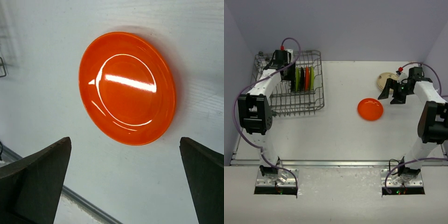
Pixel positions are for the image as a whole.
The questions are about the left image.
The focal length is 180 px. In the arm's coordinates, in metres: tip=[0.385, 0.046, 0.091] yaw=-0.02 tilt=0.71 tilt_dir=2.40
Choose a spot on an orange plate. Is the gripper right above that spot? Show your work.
Orange plate: at (127, 88)
Spot straight below the gripper: (165, 108)
Error right in the picture ~ -0.056 m
Error up in the picture ~ 0.015 m
Picture right, in the arm's axes = (cos(yaw), sin(yaw)) = (cos(-0.02), sin(-0.02)) = (1.000, -0.020)
Picture up, in the arm's axes = (-sin(yaw), cos(yaw)) = (0.020, 1.000)
Move = error right * picture right + error up * picture up = -0.056 * (1.000, -0.020) + 0.015 * (0.020, 1.000) = (-0.056, 0.016) m
New position = tip + move = (0.385, 0.046) + (-0.056, 0.016) = (0.329, 0.062) m
Distance to move = sqrt((-0.056)**2 + 0.016**2) = 0.058 m
Lined up (within 0.02 m)? 0.058 >= 0.02, so no
